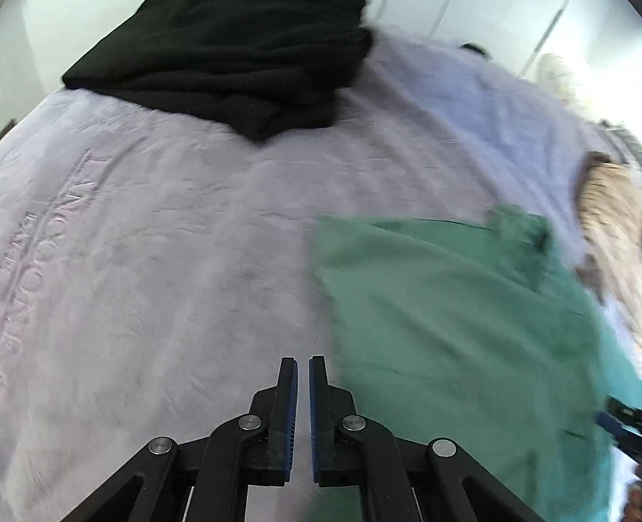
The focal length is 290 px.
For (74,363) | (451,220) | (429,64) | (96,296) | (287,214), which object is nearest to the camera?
(74,363)

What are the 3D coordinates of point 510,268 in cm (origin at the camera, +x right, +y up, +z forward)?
(21.6, -0.4, 27.8)

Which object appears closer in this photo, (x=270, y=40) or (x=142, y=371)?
(x=142, y=371)

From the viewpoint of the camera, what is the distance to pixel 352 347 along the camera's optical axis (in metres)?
0.181

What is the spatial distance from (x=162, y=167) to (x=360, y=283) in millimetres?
209

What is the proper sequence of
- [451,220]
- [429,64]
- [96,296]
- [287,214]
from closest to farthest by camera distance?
[96,296]
[287,214]
[451,220]
[429,64]

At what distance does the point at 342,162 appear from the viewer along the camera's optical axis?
29.5cm

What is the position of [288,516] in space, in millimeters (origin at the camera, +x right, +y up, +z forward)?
(-16, -142, 114)

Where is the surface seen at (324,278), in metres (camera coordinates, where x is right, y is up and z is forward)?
(0.003, -0.013, 0.204)

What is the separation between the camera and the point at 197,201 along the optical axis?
22.3 centimetres

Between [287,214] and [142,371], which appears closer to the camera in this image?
[142,371]

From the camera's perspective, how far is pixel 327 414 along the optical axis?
7.9cm

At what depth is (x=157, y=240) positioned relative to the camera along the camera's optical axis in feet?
0.643

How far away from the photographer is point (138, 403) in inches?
5.24

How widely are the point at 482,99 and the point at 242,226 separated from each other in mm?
520

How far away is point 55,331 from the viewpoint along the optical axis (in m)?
0.137

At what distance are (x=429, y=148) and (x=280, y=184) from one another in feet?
0.760

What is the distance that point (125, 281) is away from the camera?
0.570 ft

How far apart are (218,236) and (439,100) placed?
0.461 meters

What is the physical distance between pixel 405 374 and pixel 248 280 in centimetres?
12.5

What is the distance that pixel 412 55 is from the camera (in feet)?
1.333

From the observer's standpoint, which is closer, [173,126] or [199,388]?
[199,388]

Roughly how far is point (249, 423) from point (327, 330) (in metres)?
0.116
